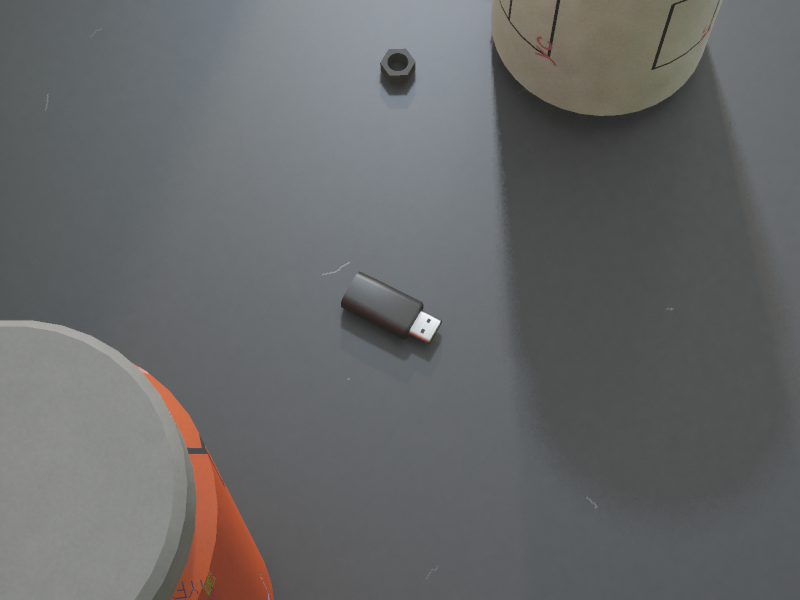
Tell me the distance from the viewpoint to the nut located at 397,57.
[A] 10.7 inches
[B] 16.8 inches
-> [B]
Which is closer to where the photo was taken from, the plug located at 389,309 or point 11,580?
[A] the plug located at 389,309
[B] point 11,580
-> [B]
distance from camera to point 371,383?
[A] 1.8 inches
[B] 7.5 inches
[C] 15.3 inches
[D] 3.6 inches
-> [C]
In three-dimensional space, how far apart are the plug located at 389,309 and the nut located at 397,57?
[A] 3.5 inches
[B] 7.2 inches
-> [A]
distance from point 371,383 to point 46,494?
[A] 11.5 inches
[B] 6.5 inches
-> [B]
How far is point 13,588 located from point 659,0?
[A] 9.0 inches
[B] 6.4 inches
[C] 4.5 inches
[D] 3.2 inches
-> [A]
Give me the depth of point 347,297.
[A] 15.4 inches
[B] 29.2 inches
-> [A]
